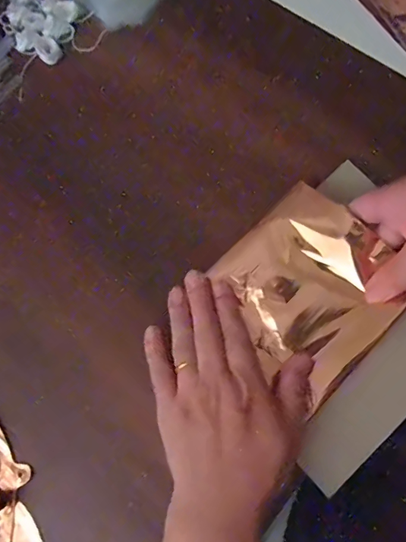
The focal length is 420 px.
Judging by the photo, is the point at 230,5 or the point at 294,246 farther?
the point at 230,5

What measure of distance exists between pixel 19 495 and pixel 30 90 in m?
0.332

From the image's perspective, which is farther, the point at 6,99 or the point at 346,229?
the point at 6,99

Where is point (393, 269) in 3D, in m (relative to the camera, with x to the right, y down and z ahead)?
(0.130, -0.001, 0.275)

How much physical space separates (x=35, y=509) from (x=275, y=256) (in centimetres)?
24.3

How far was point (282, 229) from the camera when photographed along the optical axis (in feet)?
1.012

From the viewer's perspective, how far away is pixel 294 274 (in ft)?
0.994

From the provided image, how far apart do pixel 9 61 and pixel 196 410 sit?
34.8 cm

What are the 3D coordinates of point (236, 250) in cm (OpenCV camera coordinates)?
(2.6, -1.5, 31.6)

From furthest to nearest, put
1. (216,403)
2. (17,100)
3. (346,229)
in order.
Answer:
(17,100) > (346,229) > (216,403)

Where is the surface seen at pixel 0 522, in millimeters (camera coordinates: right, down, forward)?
(-136, 170, 279)

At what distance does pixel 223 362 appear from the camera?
10.67 inches

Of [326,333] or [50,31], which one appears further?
[50,31]

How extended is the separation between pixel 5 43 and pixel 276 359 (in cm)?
36.6

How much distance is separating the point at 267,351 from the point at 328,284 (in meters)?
0.066

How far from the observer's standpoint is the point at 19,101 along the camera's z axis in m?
0.390

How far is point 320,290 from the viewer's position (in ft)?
0.979

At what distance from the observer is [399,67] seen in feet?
1.190

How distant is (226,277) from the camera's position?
0.310m

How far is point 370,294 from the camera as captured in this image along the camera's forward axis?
28.7 cm

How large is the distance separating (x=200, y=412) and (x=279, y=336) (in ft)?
0.265

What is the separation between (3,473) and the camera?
28.6 cm

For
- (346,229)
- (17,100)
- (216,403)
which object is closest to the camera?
(216,403)
